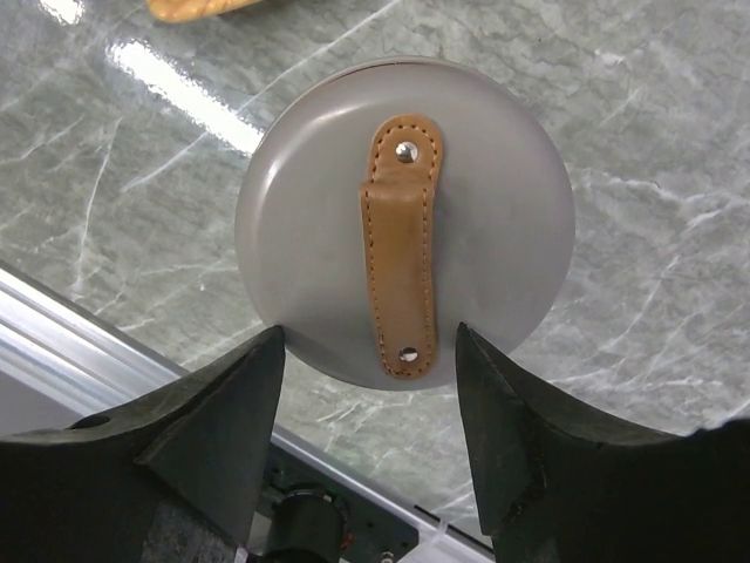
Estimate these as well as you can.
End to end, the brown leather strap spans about 83mm.
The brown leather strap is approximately 18mm in width.
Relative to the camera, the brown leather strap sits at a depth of 122mm.
